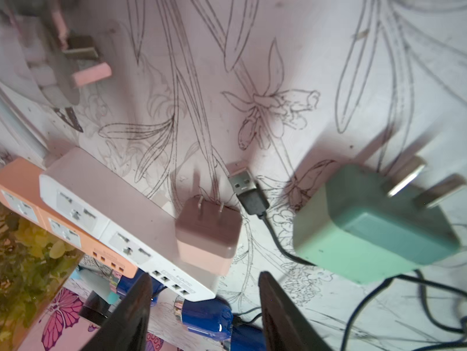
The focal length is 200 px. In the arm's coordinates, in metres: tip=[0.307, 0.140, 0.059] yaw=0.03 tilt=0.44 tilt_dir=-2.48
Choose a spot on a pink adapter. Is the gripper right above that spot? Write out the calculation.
Pink adapter: at (206, 237)
Spot straight below the gripper: (234, 200)
Offset right in the image ≈ -0.010 m
Offset up in the image ≈ -0.009 m
Image right, in the arm's axes = (cos(yaw), sin(yaw)) = (cos(0.03), sin(0.03)) = (1.000, 0.030)
Image up, in the arm's axes = (-sin(yaw), cos(yaw)) = (-0.030, 1.000)
Move = offset right × image right + offset up × image up = -0.010 × (1.000, 0.030) + (-0.009) × (-0.030, 1.000) = (-0.010, -0.009) m
Target = tip + move = (0.307, 0.140) + (-0.010, -0.009) = (0.297, 0.131) m
Length of the move = √((-0.010)² + (-0.009)²) = 0.013 m
Lined up (within 0.02 m)? 0.013 < 0.02, so yes
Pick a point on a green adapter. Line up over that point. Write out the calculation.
Green adapter: at (369, 225)
Spot straight below the gripper: (234, 200)
Offset right in the image ≈ 0.056 m
Offset up in the image ≈ 0.037 m (measured in the arm's xy plane; from this camera angle, the point appears below the landing spot)
Image right, in the arm's axes = (cos(yaw), sin(yaw)) = (cos(0.03), sin(0.03)) = (1.000, 0.030)
Image up, in the arm's axes = (-sin(yaw), cos(yaw)) = (-0.030, 1.000)
Move = offset right × image right + offset up × image up = 0.056 × (1.000, 0.030) + 0.037 × (-0.030, 1.000) = (0.055, 0.039) m
Target = tip + move = (0.307, 0.140) + (0.055, 0.039) = (0.362, 0.179) m
Length of the move = √(0.055² + 0.039²) = 0.067 m
Lined up before the move (within 0.02 m)? 0.067 ≥ 0.02, so no
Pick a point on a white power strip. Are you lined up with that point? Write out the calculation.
White power strip: at (111, 218)
Spot straight below the gripper: (234, 200)
Offset right in the image ≈ -0.082 m
Offset up in the image ≈ -0.018 m
Image right, in the arm's axes = (cos(yaw), sin(yaw)) = (cos(0.03), sin(0.03)) = (1.000, 0.030)
Image up, in the arm's axes = (-sin(yaw), cos(yaw)) = (-0.030, 1.000)
Move = offset right × image right + offset up × image up = -0.082 × (1.000, 0.030) + (-0.018) × (-0.030, 1.000) = (-0.081, -0.020) m
Target = tip + move = (0.307, 0.140) + (-0.081, -0.020) = (0.226, 0.120) m
Length of the move = √((-0.081)² + (-0.020)²) = 0.083 m
Lined up (within 0.02 m)? 0.083 ≥ 0.02, so no
